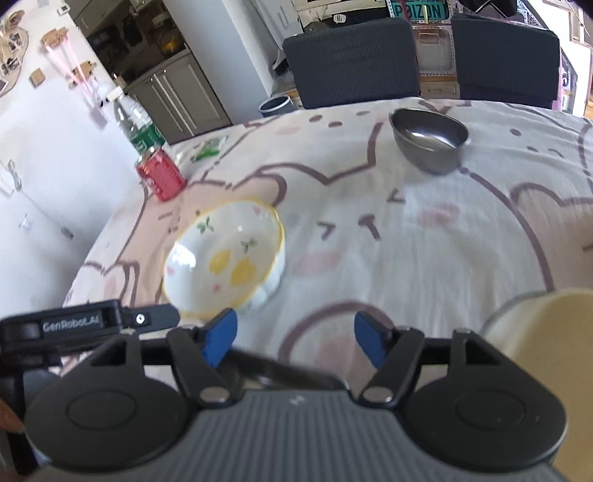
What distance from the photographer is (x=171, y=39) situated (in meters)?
1.559

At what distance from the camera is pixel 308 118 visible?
0.466m

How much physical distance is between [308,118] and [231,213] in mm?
264

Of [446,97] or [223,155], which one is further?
[446,97]

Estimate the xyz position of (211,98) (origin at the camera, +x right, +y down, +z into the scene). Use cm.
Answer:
(-72.7, -130.1, 200.3)

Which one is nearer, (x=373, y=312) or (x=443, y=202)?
(x=373, y=312)

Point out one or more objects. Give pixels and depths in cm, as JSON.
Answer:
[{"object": "green label", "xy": [147, 139], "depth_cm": 45.8}, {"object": "grey metal bowl", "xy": [430, 139], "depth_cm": 32.1}]

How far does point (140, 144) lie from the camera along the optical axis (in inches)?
18.03

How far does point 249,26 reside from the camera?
5.053 feet

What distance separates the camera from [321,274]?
271 millimetres

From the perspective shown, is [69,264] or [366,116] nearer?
[366,116]

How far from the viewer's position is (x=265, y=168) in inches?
16.19

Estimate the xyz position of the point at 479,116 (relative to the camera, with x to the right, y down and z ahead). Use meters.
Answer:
(0.292, -0.217, 0.330)

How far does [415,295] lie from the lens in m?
0.226

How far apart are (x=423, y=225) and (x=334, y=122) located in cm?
26.2

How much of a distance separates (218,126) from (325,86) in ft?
6.001

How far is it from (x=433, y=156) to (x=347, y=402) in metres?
0.295

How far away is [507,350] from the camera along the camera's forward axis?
0.166 m
